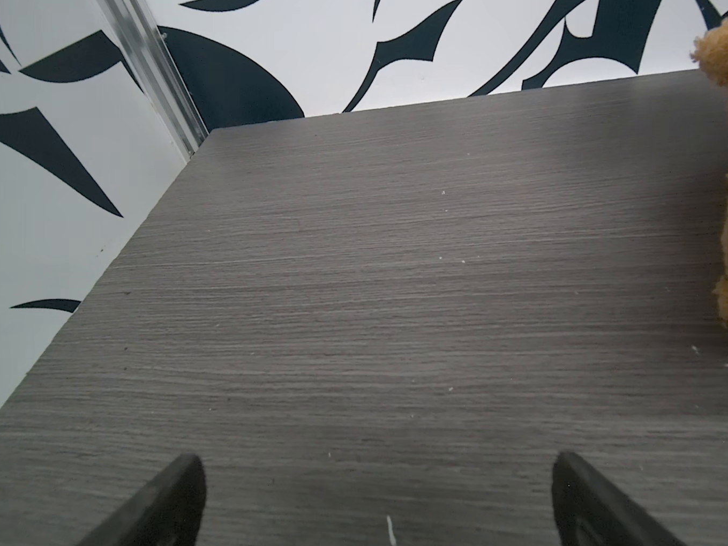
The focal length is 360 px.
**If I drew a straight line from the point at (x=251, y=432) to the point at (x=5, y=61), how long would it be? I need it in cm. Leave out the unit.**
35.4

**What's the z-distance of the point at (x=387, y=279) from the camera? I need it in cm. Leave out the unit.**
23.6

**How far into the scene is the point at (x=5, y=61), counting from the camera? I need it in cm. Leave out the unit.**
30.1

